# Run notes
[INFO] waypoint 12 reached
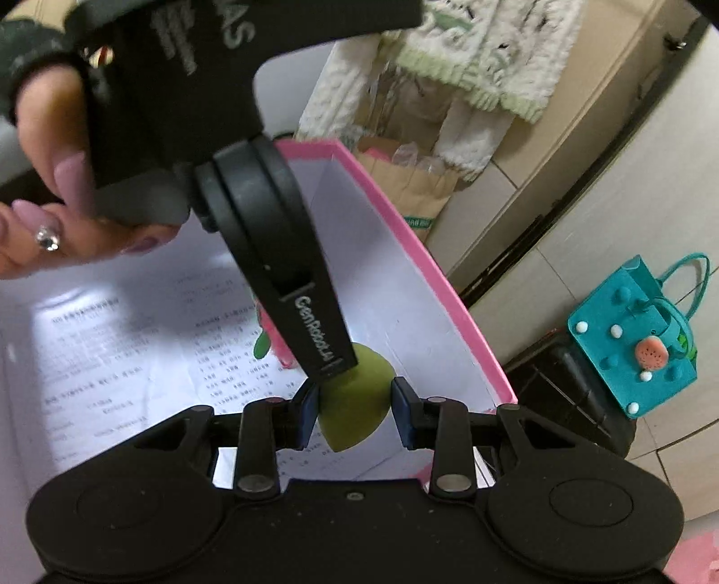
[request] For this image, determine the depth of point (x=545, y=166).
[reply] About 791 mm
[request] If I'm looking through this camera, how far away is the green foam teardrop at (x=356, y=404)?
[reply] About 139 mm
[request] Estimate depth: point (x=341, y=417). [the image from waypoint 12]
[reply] About 139 mm
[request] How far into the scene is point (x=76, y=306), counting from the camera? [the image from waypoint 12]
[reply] About 190 mm
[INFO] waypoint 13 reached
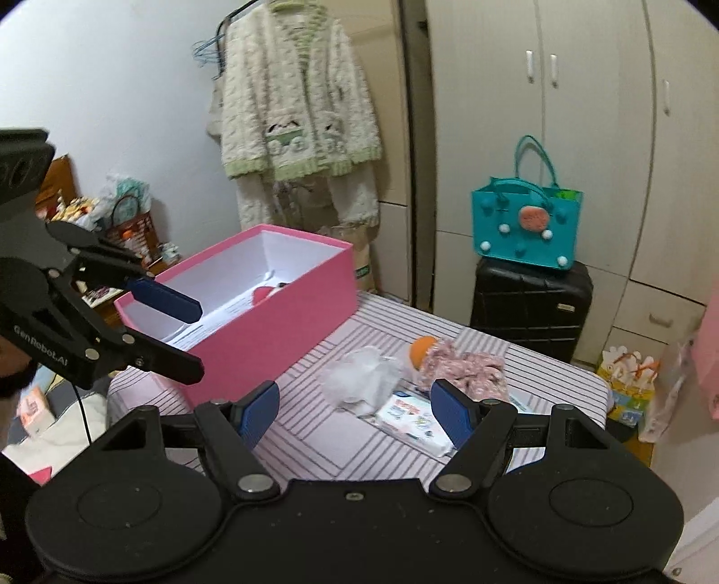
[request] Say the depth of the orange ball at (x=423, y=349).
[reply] About 383 mm
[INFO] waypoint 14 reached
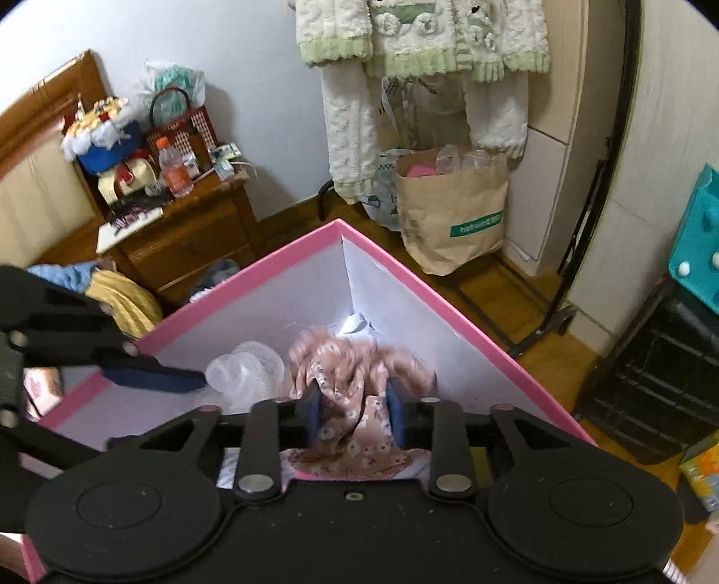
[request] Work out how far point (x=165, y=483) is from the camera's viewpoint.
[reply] About 51 mm
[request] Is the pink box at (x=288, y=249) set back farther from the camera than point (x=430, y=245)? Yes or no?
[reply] No
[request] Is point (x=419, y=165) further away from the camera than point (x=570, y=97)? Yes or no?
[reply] Yes
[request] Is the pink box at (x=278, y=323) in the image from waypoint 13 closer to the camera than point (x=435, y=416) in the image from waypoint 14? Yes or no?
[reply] No
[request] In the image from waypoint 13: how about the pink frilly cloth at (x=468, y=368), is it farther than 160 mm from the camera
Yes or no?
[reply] Yes
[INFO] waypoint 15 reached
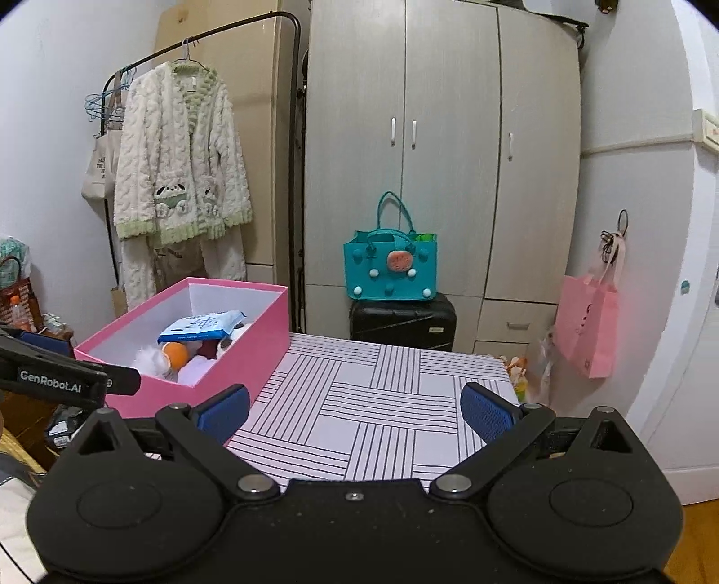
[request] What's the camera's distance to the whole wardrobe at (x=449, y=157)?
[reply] About 1053 mm
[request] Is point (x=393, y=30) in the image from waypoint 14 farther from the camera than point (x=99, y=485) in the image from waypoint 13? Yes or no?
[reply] Yes
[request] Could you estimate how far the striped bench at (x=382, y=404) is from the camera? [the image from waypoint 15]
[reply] About 445 mm
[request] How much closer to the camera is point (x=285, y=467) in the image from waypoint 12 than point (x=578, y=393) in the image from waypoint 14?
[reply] 603 mm
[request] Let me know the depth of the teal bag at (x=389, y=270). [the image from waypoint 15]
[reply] About 1061 mm
